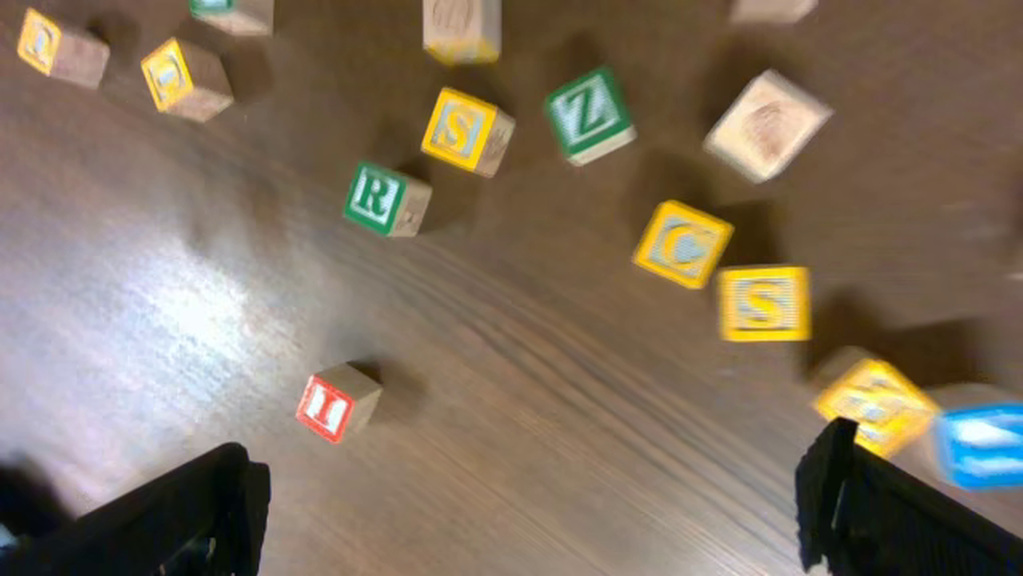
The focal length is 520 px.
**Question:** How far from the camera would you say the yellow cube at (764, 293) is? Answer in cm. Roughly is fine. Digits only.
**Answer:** 21

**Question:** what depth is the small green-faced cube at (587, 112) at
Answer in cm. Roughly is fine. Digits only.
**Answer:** 23

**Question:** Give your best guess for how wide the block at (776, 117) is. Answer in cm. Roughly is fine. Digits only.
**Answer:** 3

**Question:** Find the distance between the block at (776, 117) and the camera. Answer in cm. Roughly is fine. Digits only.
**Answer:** 21

